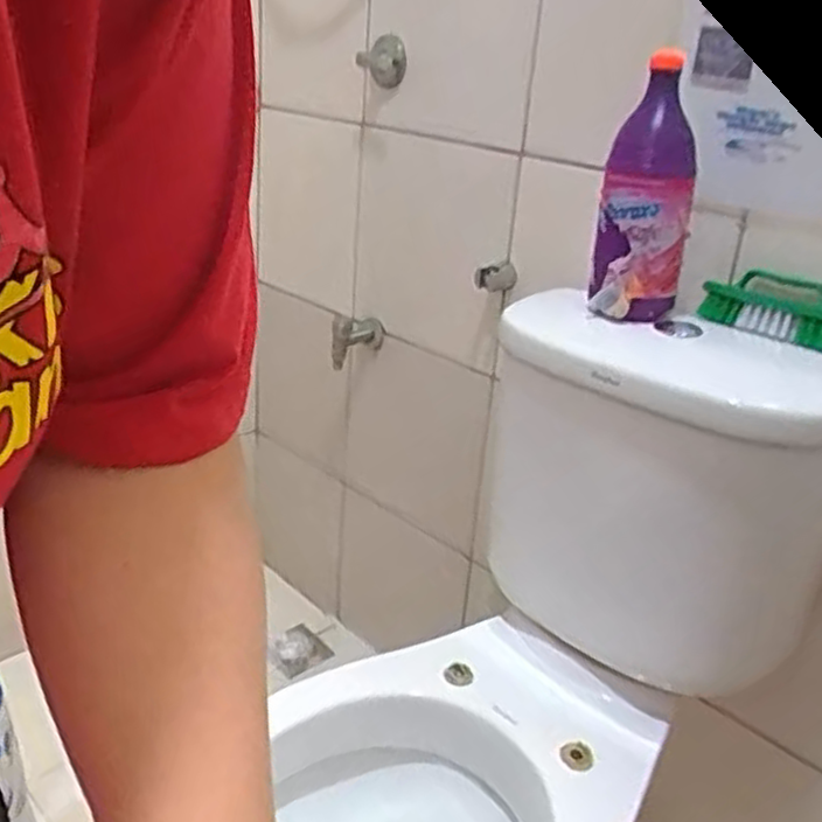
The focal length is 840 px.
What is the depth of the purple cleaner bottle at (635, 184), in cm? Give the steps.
Edges: (669, 48), (628, 321)
Physical span ≈ 26.3 cm
Apparent span = sqrt((669 - 628)^2 + (321 - 48)^2) = 276 px
Depth = focal length * physical span / apparent span = 840 * 26.3 / 276 = 80.0 cm
